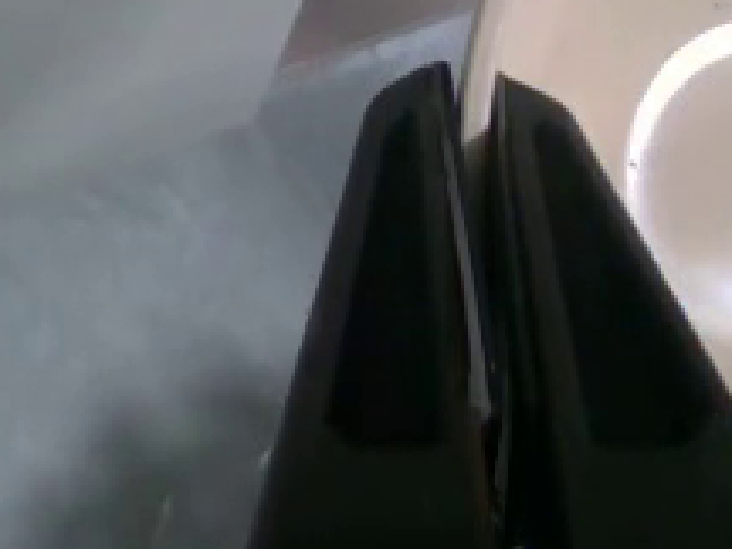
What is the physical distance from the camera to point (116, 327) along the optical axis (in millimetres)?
731

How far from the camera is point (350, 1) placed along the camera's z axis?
26.87 inches

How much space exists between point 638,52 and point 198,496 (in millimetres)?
618

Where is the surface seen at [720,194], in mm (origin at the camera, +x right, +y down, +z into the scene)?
(56, -13, 171)

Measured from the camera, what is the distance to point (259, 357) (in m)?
0.753

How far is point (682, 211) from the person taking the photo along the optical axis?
0.171 m

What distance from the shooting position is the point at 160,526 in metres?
0.727

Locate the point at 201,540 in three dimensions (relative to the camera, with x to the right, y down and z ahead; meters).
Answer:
(-0.104, 0.169, 0.733)

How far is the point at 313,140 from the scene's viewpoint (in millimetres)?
778

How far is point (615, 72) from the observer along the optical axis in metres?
0.159

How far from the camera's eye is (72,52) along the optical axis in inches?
17.10

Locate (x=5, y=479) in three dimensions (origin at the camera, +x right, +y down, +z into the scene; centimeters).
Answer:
(-22.3, 12.6, 70.5)

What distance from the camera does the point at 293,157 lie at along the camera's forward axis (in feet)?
2.534
